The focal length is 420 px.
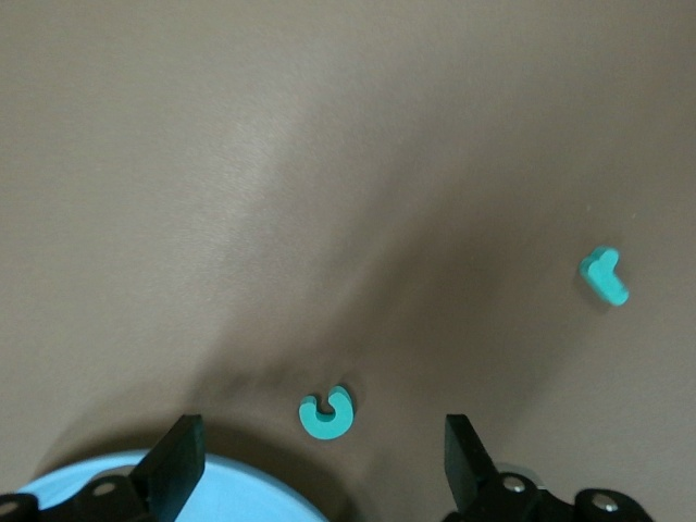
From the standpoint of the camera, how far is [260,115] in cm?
17.9

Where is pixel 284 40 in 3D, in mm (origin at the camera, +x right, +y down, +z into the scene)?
(-28, -94, 174)

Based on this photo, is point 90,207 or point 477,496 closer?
point 477,496

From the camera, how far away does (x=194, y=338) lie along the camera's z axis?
0.633ft

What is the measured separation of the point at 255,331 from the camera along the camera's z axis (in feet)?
0.636

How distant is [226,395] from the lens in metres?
0.198

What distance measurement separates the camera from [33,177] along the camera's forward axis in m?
0.178

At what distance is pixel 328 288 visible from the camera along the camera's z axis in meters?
0.192

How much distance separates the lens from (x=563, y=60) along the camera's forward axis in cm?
18.1

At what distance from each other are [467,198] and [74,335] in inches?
7.40

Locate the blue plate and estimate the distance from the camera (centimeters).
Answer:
[235, 501], 19.9 centimeters

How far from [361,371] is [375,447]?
0.040 m

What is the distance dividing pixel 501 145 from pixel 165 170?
14.7 cm

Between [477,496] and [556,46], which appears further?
[556,46]

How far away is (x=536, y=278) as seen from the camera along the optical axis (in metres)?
0.196

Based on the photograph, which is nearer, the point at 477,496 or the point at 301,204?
the point at 477,496

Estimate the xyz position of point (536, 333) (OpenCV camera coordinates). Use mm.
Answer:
(88, 32, 200)

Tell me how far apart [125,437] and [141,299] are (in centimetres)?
6.8
